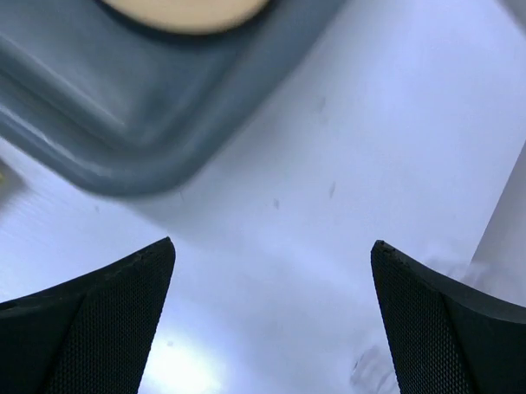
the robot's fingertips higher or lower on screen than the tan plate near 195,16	lower
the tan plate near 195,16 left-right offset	left: 7.4cm
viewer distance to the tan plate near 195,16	29.2cm
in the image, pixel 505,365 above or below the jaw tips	below
